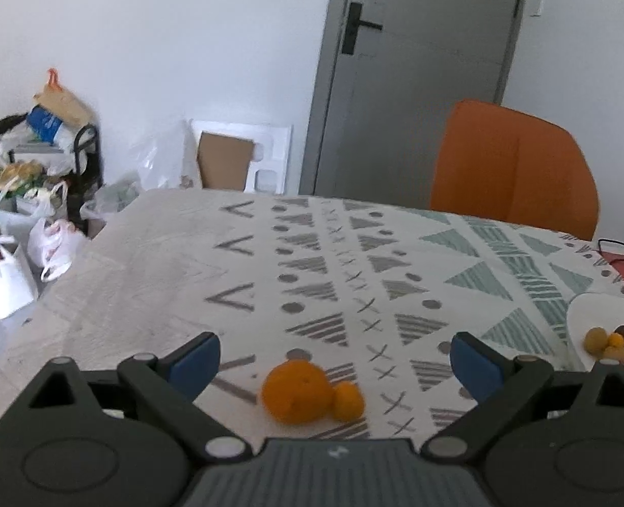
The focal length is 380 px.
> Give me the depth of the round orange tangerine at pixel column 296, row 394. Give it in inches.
Approximately 8.3 inches.
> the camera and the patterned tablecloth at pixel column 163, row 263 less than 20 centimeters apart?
No.
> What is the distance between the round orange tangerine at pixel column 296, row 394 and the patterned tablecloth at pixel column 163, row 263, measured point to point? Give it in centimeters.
The distance is about 20.3 centimeters.
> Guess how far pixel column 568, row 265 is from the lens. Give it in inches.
I'd say 17.6 inches.
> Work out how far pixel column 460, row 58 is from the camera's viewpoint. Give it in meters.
1.460 meters or so.
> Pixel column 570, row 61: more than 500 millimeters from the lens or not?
Yes.
